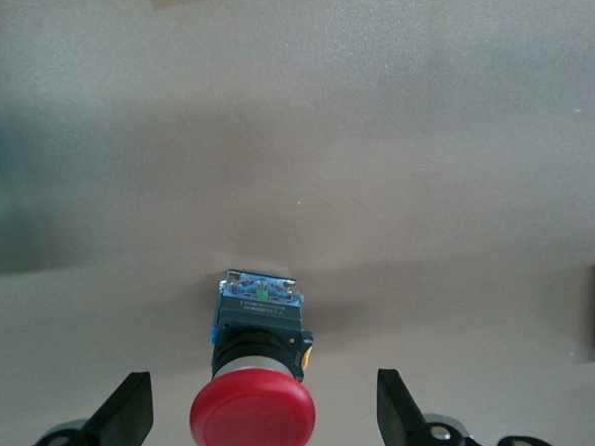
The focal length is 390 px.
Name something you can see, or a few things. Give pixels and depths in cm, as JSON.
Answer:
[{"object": "red button", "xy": [254, 416], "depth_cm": 11.6}]

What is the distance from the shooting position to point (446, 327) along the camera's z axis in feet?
0.664

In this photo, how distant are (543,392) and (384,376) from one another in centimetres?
14.2

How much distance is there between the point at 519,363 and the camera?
21.5 cm

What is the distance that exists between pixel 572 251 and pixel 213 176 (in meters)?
0.176

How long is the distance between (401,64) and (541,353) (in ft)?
0.564

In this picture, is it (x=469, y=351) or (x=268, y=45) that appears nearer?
(x=268, y=45)

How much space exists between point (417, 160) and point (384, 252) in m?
0.045

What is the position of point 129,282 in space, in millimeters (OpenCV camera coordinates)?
(-78, 28, 179)

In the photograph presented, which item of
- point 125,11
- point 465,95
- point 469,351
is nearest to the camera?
point 125,11

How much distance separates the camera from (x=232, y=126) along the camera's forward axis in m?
0.161

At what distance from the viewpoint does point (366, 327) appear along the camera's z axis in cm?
19.8

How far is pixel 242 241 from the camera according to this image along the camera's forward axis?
178 millimetres

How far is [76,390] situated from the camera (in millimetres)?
197

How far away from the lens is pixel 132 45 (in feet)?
0.486

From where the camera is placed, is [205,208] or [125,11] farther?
[205,208]

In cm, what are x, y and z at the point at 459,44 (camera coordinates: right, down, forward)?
(6.4, -7.1, 15.8)

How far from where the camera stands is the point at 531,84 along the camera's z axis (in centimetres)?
16.6
